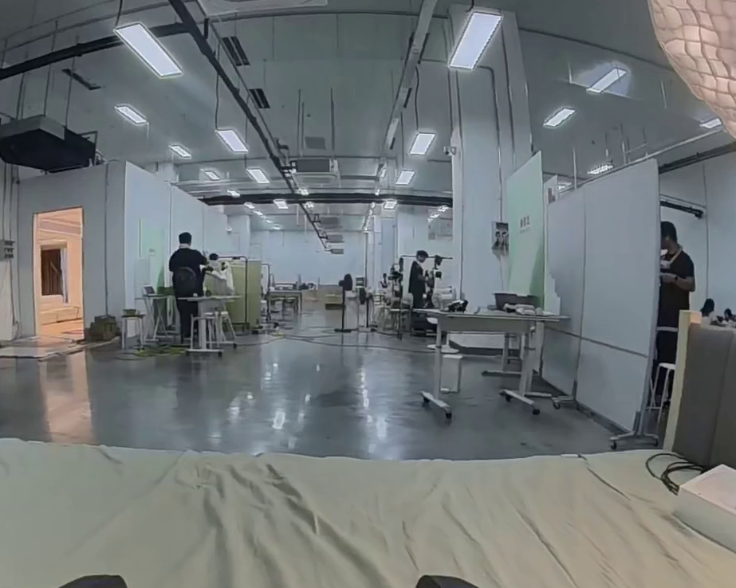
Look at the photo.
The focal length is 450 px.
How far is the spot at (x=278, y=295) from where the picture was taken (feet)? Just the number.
22.3
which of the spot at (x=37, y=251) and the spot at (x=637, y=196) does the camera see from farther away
spot at (x=37, y=251)
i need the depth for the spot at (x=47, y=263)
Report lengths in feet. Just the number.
21.0
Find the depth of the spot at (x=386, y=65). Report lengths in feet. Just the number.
22.2
